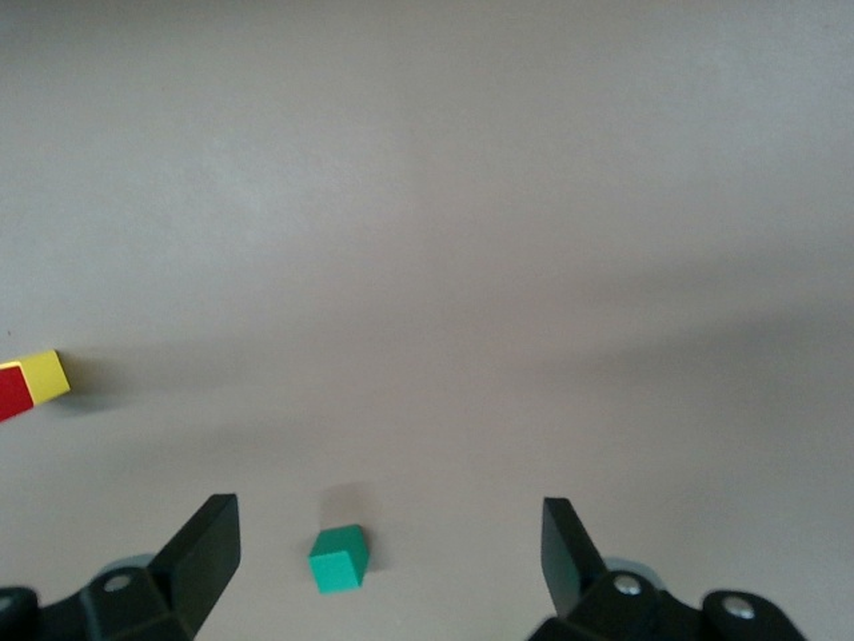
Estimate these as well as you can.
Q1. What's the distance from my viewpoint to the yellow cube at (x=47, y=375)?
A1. 567 millimetres from the camera.

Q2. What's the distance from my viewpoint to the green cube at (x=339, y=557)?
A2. 558 millimetres from the camera.

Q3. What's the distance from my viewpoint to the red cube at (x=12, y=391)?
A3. 525 millimetres from the camera.

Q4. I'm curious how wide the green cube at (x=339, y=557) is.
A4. My estimate is 66 millimetres.

